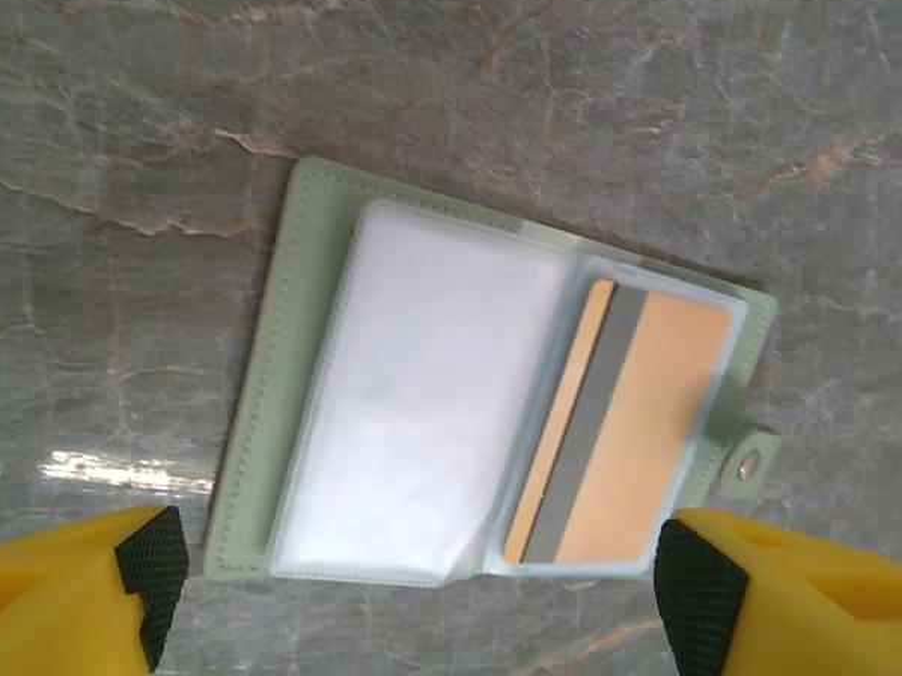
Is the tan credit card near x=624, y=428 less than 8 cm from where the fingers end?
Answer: nope
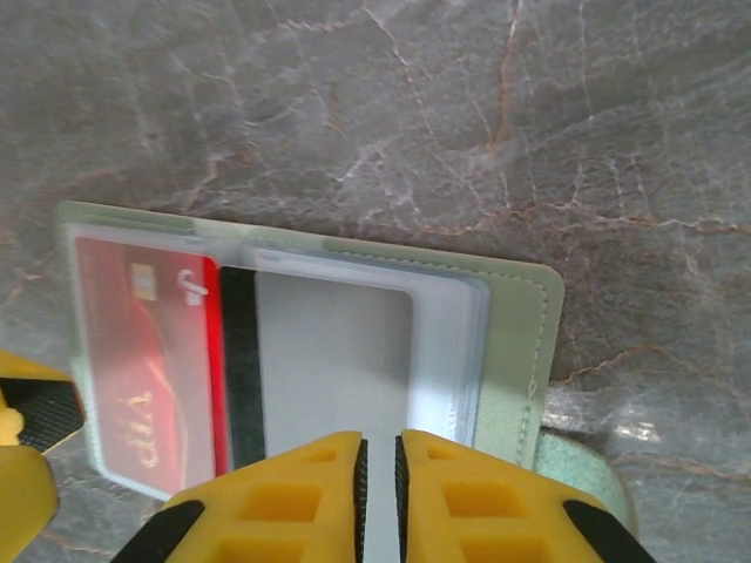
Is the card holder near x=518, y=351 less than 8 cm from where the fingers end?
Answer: yep
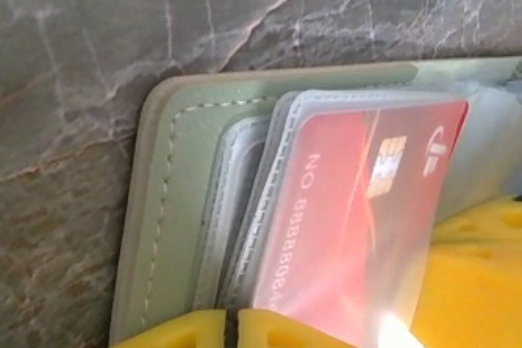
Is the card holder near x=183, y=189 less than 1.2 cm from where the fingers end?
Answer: nope
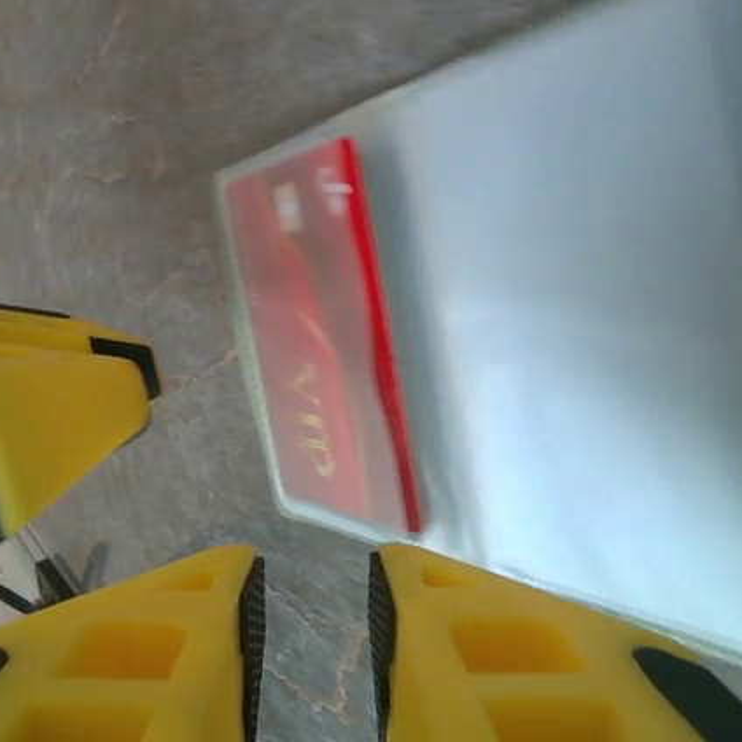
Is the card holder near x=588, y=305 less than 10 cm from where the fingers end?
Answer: yep
